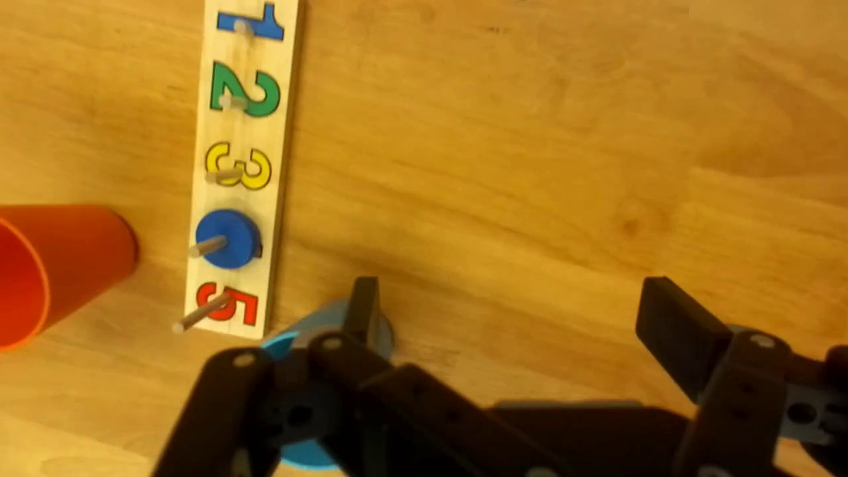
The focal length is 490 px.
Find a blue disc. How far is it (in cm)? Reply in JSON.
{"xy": [225, 222], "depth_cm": 29.8}
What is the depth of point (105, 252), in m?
0.30
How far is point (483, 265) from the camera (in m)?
0.31
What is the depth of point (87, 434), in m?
0.37
